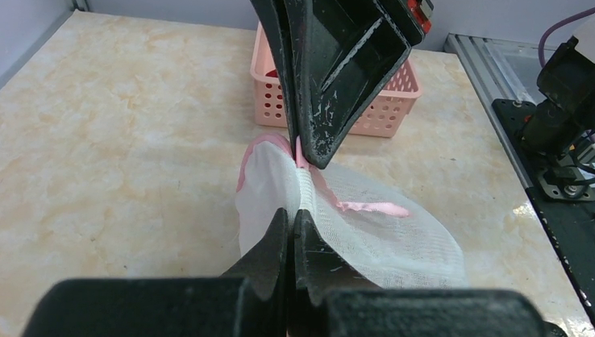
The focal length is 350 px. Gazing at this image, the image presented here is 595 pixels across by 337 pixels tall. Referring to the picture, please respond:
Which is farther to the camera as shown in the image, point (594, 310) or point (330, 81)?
point (594, 310)

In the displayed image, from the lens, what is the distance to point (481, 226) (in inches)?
15.96

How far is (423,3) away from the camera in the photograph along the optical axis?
0.566ft

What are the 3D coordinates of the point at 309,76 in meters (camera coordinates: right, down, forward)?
(0.005, -0.042, 0.161)

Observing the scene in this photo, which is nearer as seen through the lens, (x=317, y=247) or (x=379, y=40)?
(x=317, y=247)

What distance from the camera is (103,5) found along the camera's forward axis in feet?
2.201

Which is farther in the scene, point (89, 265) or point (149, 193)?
point (149, 193)

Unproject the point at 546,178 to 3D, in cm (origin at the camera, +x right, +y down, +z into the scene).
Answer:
(32.8, 1.3, 45.8)

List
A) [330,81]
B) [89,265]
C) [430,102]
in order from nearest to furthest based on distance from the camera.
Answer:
[330,81] < [89,265] < [430,102]

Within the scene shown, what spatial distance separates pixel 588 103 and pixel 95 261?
0.555 m

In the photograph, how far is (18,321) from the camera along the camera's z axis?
0.932 ft

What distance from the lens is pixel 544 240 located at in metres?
0.402

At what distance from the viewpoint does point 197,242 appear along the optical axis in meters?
0.351

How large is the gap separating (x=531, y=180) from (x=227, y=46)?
50.3 centimetres

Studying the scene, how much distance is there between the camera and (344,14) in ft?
0.579

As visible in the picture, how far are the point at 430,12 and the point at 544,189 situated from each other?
37.8 cm

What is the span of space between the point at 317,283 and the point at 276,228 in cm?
4.5

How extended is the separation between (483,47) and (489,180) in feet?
1.182

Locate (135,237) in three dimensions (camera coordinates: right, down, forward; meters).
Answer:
(-0.163, 0.069, 0.346)

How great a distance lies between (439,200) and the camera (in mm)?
424

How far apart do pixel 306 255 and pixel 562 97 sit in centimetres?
46.7

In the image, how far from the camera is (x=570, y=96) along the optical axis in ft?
1.344

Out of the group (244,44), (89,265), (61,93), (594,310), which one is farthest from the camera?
(244,44)
